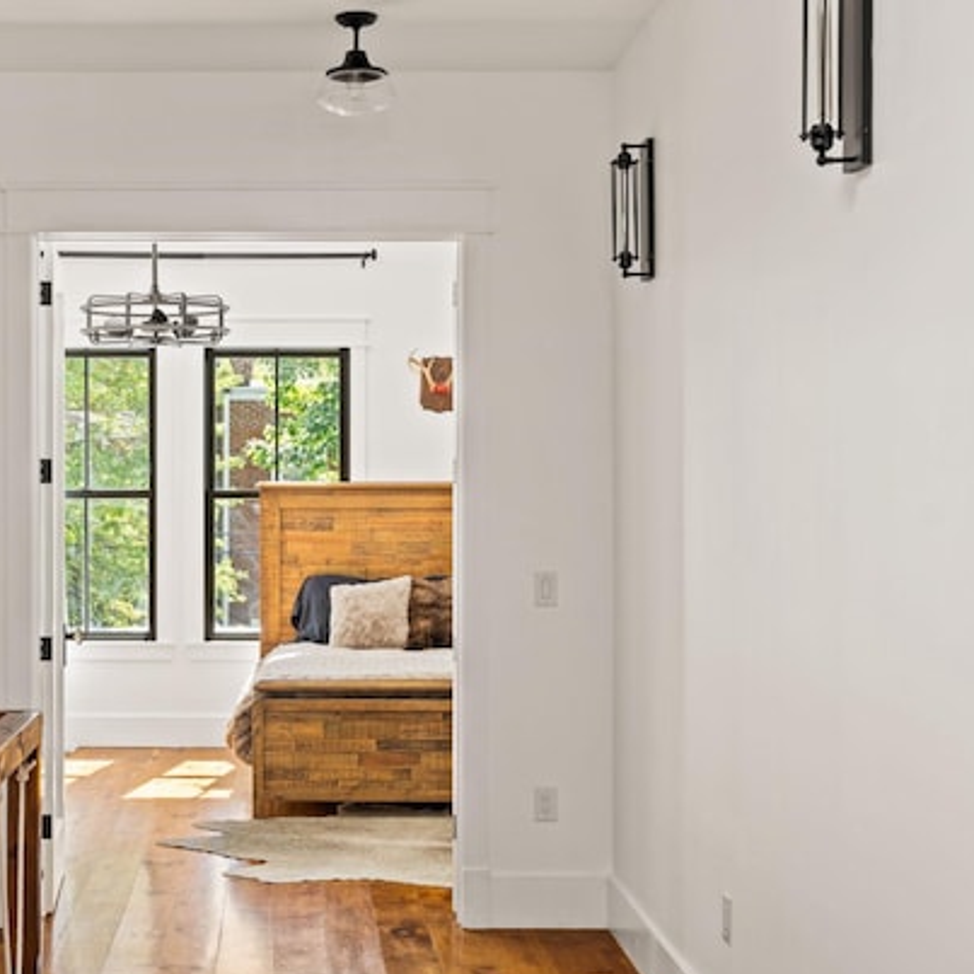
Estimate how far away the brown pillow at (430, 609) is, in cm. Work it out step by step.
Edges: (429, 577), (429, 648)
Real size: about 35.0 cm
Apparent size = 648 - 577 = 71 px
Focal length: about 1680 px
Depth = focal length * real size / apparent size = 1680 * 35.0 / 71 = 828.2 cm
